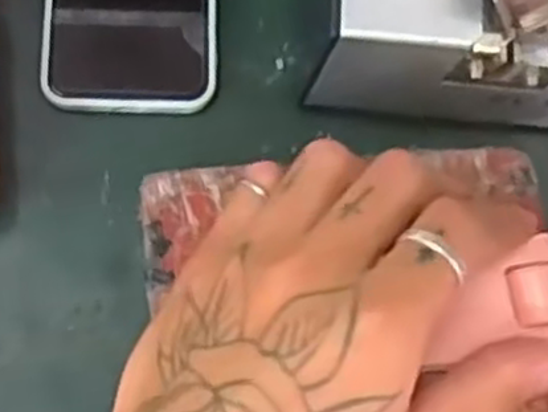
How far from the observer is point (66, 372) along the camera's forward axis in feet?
1.186

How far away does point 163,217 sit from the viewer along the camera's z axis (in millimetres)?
333

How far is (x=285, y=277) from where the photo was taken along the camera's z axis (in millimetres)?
281

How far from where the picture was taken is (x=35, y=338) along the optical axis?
360mm

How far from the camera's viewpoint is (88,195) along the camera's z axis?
1.230 feet

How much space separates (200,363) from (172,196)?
0.239 ft

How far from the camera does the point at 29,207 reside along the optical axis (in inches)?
14.54

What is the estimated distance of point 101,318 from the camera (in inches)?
14.52

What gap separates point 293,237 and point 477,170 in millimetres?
98

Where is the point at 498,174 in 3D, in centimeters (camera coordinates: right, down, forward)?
(8.1, -1.3, 35.5)

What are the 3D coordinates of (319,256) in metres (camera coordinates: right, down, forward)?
(0.013, 0.014, 0.281)

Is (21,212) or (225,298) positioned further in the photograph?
(21,212)

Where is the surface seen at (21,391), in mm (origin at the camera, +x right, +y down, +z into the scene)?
(-99, 73, 360)

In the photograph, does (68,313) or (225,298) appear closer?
(225,298)

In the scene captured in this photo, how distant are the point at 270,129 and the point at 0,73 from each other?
117 millimetres

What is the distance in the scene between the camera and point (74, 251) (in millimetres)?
371

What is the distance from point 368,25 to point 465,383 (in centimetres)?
11.9

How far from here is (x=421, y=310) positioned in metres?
0.275

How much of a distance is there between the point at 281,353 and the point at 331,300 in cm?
2.1
